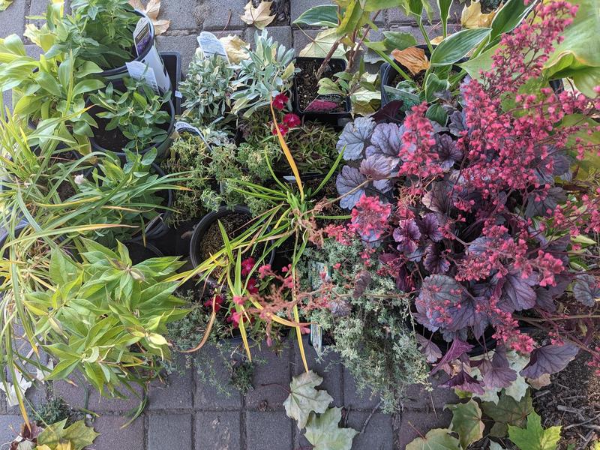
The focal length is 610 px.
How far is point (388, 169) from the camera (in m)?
0.91
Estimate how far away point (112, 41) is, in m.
1.08
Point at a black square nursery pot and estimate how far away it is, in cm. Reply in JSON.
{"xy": [321, 115], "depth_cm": 115.4}
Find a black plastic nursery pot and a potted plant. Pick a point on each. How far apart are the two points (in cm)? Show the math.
Black plastic nursery pot: at (119, 151), depth ≈ 119.3 cm
Potted plant: at (132, 118), depth ≈ 111.4 cm
Difference across the image ≈ 6.9 cm
Depth difference = 119.3 − 111.4 = 7.9 cm
Distance = √(difference across the image² + depth difference²) = √(6.9² + 7.9²) = 10.5 cm
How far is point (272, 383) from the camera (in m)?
1.25
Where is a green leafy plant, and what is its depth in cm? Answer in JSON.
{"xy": [106, 316], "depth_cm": 98.7}
